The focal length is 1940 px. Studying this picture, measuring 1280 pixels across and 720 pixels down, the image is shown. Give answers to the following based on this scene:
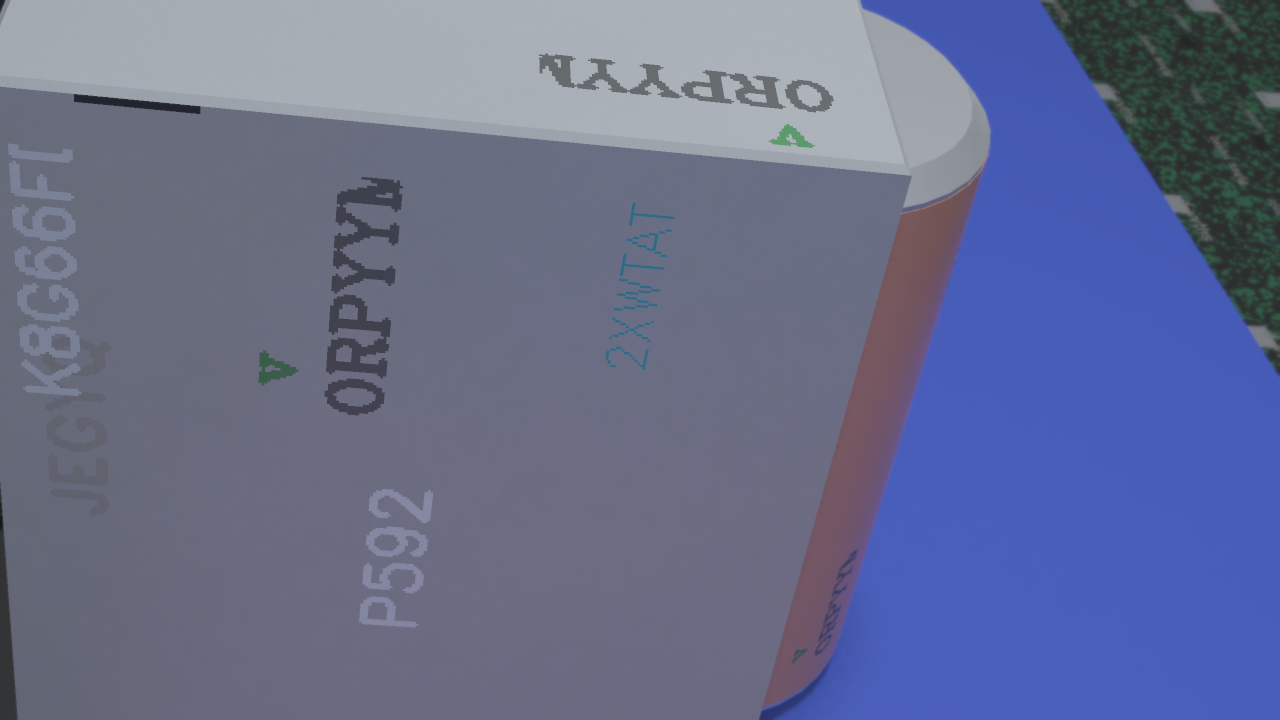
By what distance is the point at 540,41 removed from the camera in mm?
209

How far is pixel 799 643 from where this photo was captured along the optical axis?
354mm

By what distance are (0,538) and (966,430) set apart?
0.211 meters

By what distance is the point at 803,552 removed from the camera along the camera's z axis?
234 millimetres

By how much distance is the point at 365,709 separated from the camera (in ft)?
0.813

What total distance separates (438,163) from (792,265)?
39 millimetres

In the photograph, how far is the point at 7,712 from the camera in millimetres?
337

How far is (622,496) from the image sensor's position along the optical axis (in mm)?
227

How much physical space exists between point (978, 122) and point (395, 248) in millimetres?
136

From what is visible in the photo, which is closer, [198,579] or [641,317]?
[641,317]

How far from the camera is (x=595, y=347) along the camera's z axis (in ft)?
0.698

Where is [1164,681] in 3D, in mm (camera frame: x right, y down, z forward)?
(105, 65, 389)

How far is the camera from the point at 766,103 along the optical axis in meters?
0.206

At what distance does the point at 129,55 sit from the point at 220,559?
2.54 inches

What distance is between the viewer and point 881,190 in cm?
20.2

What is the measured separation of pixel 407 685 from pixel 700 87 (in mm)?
88

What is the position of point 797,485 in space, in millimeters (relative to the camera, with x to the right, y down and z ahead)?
(18, 15, 227)

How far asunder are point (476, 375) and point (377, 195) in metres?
0.026

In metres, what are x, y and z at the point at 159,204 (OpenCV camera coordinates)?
(-0.049, -0.016, 0.198)

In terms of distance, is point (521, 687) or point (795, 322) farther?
point (521, 687)
